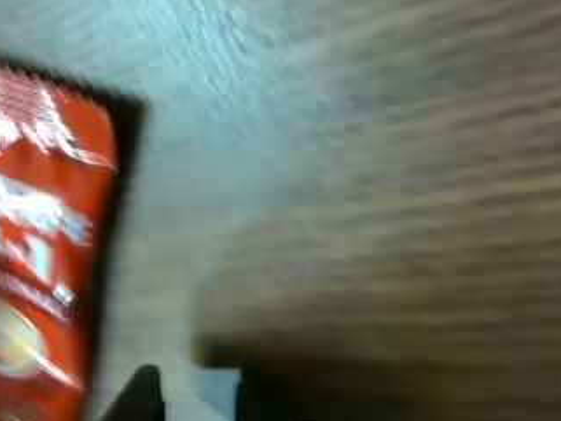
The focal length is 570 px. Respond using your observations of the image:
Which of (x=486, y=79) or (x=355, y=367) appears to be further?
(x=355, y=367)

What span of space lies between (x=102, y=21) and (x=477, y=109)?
5.4 centimetres

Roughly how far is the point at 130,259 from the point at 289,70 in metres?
0.044

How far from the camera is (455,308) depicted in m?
0.078

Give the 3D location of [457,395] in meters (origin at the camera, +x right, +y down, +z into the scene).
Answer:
(0.024, 0.025, 0.083)

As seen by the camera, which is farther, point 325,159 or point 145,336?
point 145,336

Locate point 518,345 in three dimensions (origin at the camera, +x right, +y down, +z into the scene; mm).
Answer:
(30, 17, 77)

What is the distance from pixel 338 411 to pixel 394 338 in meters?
0.017

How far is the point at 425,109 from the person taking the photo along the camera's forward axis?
0.071 m

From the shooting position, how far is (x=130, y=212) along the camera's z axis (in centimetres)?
9.3

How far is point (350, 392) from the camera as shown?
9.0 centimetres

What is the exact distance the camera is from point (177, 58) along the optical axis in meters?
0.079

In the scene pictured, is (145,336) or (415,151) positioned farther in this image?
(145,336)

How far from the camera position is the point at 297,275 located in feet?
0.280

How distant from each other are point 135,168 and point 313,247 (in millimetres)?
31

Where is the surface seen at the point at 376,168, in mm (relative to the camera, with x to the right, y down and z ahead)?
(12, -5, 75)

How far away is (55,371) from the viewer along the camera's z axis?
0.331ft

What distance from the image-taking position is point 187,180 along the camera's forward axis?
0.086 metres

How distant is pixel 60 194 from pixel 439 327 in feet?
0.191

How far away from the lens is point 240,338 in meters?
0.094
